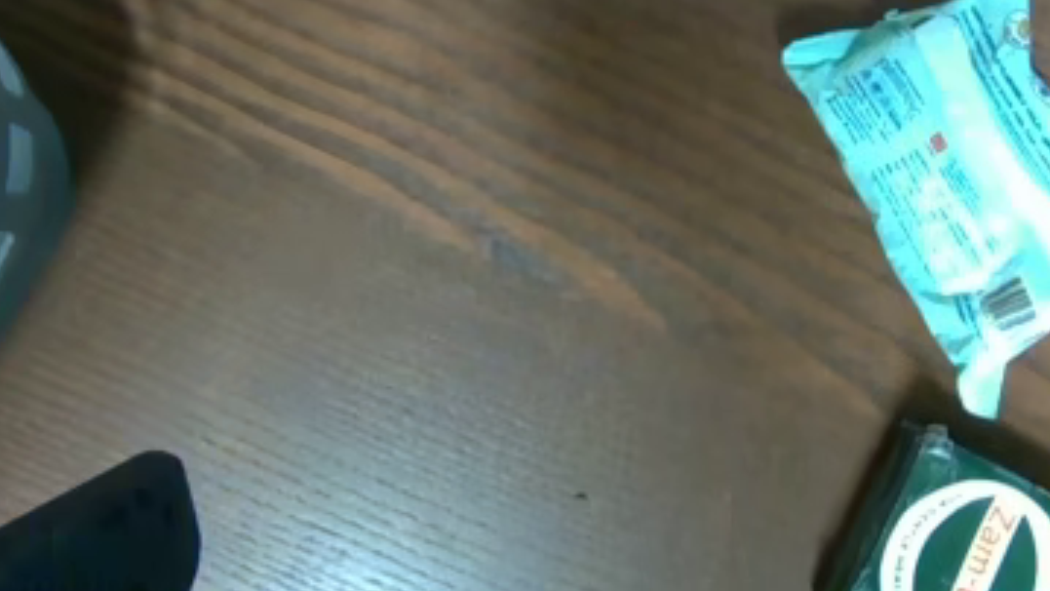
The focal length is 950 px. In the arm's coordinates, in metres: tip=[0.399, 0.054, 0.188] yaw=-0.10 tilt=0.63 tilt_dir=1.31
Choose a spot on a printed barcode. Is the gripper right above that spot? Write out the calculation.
Printed barcode: at (1004, 302)
Spot straight below the gripper: (562, 390)
Offset right in the picture ≈ 0.125 m
Offset up in the picture ≈ 0.027 m
Picture right, in the arm's axes = (cos(yaw), sin(yaw)) = (cos(-0.10), sin(-0.10)) = (0.995, -0.100)
Picture up, in the arm's axes = (-sin(yaw), cos(yaw)) = (0.100, 0.995)
Move = offset right × picture right + offset up × picture up = 0.125 × (0.995, -0.100) + 0.027 × (0.100, 0.995) = (0.127, 0.014) m
New position = tip + move = (0.399, 0.054) + (0.127, 0.014) = (0.526, 0.068) m
Distance to move = √(0.127² + 0.014²) = 0.128 m
Lined up (within 0.02 m)? 0.128 ≥ 0.02, so no
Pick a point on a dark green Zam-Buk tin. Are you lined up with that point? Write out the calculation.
Dark green Zam-Buk tin: at (952, 583)
Spot straight below the gripper: (562, 390)
Offset right in the picture ≈ 0.110 m
Offset up in the picture ≈ -0.052 m
Picture right, in the arm's axes = (cos(yaw), sin(yaw)) = (cos(-0.10), sin(-0.10)) = (0.995, -0.100)
Picture up, in the arm's axes = (-sin(yaw), cos(yaw)) = (0.100, 0.995)
Move = offset right × picture right + offset up × picture up = 0.110 × (0.995, -0.100) + (-0.052) × (0.100, 0.995) = (0.104, -0.063) m
New position = tip + move = (0.399, 0.054) + (0.104, -0.063) = (0.503, -0.009) m
Distance to move = √(0.104² + (-0.063)²) = 0.122 m
Lined up (within 0.02 m)? 0.122 ≥ 0.02, so no
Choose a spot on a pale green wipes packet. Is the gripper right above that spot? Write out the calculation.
Pale green wipes packet: at (1019, 241)
Spot straight below the gripper: (562, 390)
Offset right in the picture ≈ 0.128 m
Offset up in the picture ≈ 0.044 m
Picture right, in the arm's axes = (cos(yaw), sin(yaw)) = (cos(-0.10), sin(-0.10)) = (0.995, -0.100)
Picture up, in the arm's axes = (-sin(yaw), cos(yaw)) = (0.100, 0.995)
Move = offset right × picture right + offset up × picture up = 0.128 × (0.995, -0.100) + 0.044 × (0.100, 0.995) = (0.132, 0.031) m
New position = tip + move = (0.399, 0.054) + (0.132, 0.031) = (0.531, 0.085) m
Distance to move = √(0.132² + 0.031²) = 0.136 m
Lined up (within 0.02 m)? 0.136 ≥ 0.02, so no
